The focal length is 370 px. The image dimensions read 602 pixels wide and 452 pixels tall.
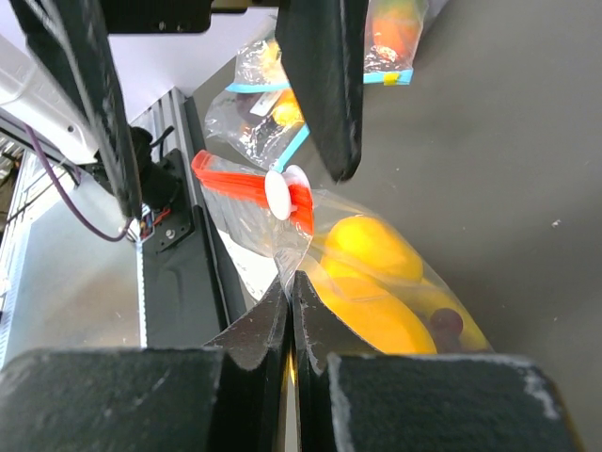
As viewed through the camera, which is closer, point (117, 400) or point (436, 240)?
point (117, 400)

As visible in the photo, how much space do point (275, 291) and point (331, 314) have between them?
24mm

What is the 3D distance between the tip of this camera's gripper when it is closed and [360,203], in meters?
0.269

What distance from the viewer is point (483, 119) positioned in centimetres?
36.9

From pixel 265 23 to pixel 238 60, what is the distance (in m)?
0.071

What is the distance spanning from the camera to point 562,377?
0.253 m

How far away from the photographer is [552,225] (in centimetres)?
29.6

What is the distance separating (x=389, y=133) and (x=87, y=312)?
0.532 meters

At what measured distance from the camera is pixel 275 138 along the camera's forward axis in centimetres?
44.9

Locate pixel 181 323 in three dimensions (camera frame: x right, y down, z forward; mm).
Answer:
(-151, 119, 464)

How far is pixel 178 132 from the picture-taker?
686mm

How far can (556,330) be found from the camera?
10.46 inches

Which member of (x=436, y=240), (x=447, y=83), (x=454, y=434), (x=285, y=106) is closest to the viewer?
(x=454, y=434)

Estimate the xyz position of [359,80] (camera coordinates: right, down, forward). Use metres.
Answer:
(0.017, -0.042, 0.104)

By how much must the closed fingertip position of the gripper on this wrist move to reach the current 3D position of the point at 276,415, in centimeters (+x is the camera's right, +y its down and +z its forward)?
(0.0, 0.7, -9.5)

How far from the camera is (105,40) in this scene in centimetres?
8.2

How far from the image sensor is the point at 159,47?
0.723 metres

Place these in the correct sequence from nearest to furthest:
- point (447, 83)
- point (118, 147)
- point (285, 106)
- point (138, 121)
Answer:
point (118, 147) → point (447, 83) → point (285, 106) → point (138, 121)

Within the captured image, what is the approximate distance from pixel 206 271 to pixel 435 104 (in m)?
0.342

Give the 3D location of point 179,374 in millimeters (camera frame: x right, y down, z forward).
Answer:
(-11, 13, 32)

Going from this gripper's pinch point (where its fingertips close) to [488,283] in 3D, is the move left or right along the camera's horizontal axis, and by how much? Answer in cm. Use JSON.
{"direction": "right", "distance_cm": 15.9}

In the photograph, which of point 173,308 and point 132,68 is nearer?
point 173,308

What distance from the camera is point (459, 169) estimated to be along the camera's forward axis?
36.0 centimetres

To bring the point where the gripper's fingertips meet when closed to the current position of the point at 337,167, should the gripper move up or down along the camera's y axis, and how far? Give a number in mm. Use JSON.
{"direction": "up", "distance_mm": 39}

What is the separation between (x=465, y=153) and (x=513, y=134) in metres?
0.044

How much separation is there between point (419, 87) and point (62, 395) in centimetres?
46.6
